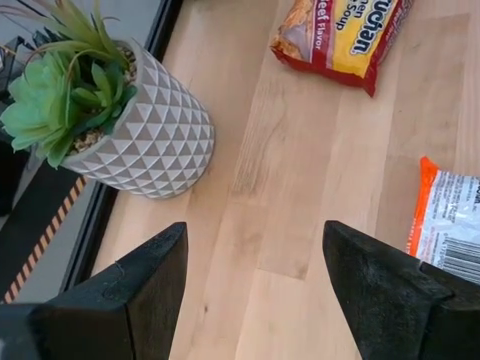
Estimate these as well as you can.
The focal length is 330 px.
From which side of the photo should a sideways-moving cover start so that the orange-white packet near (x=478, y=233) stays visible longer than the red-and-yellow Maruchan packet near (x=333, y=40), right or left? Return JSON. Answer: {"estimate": "left"}
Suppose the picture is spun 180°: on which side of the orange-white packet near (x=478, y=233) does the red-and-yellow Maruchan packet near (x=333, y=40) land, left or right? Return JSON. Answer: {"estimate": "right"}
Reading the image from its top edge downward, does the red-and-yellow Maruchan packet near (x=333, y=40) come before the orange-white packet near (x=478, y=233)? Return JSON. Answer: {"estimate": "yes"}
